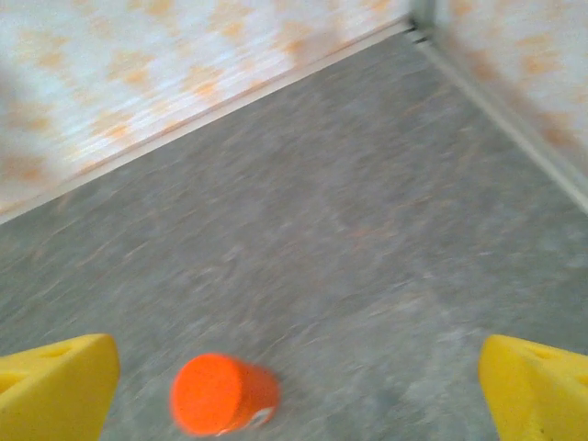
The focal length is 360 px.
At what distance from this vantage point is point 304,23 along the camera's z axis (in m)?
0.504

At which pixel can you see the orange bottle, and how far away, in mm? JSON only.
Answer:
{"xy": [222, 396], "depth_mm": 240}

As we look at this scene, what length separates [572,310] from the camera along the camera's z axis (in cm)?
31.3

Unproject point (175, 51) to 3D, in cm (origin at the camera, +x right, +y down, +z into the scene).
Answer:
(-16.1, -21.7, 46.7)

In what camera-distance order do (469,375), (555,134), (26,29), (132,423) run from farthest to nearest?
(555,134) → (26,29) → (132,423) → (469,375)

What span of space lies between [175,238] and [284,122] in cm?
20.9

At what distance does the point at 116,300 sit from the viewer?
16.44 inches

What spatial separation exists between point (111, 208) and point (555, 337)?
522mm

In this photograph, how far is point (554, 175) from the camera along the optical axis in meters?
0.377

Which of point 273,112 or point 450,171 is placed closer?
point 450,171

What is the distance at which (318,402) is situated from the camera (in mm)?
324

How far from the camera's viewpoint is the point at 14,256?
19.05 inches

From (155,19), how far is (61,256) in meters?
0.323

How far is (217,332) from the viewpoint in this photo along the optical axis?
1.227 ft

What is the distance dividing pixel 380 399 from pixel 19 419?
12.06 inches

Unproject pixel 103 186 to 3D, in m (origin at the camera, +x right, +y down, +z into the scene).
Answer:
(-0.277, -0.043, 0.508)

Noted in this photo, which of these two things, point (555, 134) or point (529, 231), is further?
point (555, 134)

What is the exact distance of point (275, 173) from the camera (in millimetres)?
454
